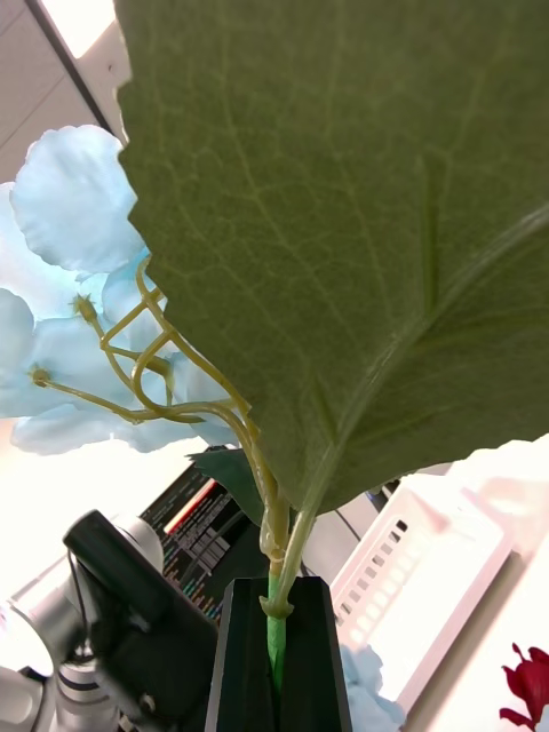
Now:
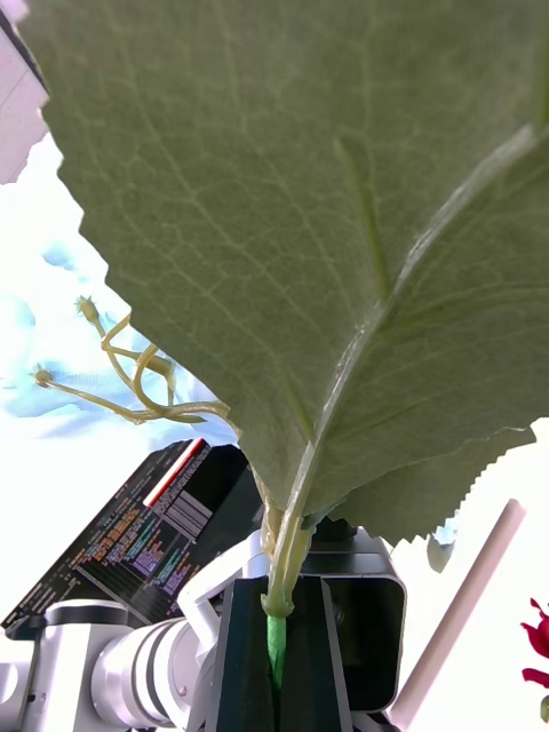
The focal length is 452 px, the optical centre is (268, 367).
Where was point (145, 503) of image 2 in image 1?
[166, 530]
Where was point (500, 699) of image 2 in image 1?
out of view
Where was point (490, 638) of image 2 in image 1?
[478, 681]
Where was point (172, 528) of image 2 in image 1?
[189, 558]
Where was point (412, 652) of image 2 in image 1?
[405, 690]
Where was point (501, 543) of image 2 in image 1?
[496, 591]
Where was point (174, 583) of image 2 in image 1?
hidden
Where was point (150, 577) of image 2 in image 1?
hidden
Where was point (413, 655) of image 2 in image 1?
[406, 694]
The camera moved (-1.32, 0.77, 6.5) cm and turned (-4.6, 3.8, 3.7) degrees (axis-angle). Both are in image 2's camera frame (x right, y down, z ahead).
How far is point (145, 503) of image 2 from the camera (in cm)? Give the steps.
Same point in image 1: (166, 530)
Lens distortion: small
With the camera's turn undone = (166, 530) rotated by (4.6, -3.8, -3.7) degrees = (147, 499)
Shift in y = 499 - 503 = -4 px, too small to triangulate
Depth ≈ 187.5 cm
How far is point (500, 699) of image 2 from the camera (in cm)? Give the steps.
Same point in image 1: out of view, so can't triangulate
Depth ≈ 40.3 cm
